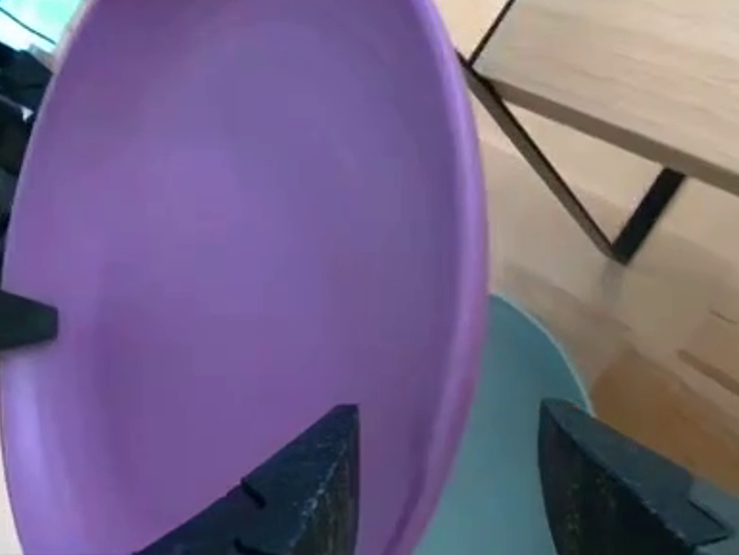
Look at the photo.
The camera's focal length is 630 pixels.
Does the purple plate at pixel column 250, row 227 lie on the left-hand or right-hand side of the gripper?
left
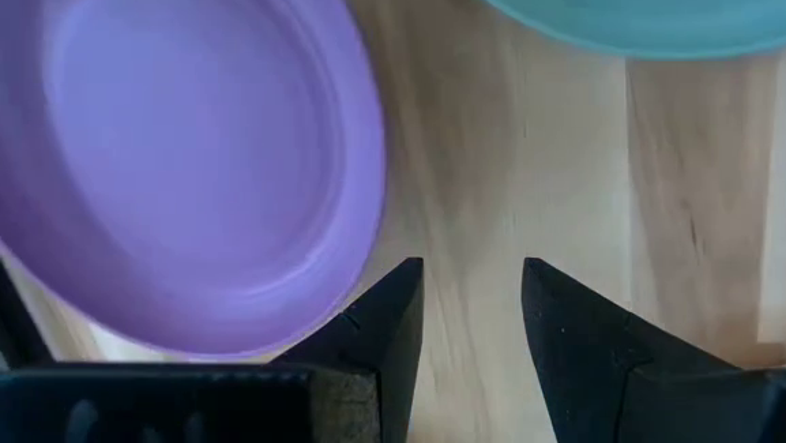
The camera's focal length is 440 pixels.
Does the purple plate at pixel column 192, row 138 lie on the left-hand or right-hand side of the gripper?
left
